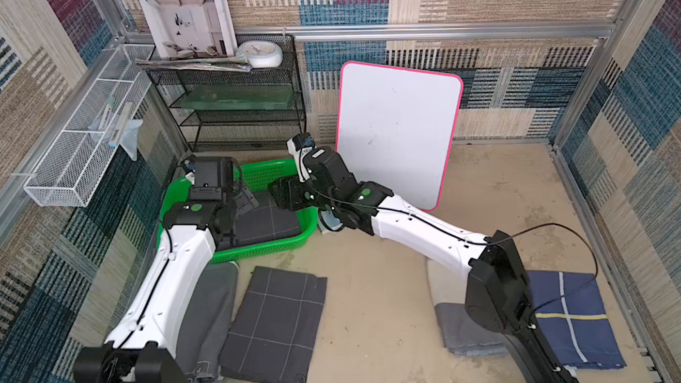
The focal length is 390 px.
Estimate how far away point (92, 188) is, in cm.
69.4
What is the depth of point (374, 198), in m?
0.67
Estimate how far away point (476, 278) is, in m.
0.52
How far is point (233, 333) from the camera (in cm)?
85.1
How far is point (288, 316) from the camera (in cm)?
88.4
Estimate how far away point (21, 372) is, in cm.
66.3
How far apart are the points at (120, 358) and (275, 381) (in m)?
0.43
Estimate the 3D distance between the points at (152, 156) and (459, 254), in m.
0.92
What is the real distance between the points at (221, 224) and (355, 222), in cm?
21.0
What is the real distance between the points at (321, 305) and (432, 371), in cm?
27.6
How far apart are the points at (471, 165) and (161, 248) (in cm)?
91.1
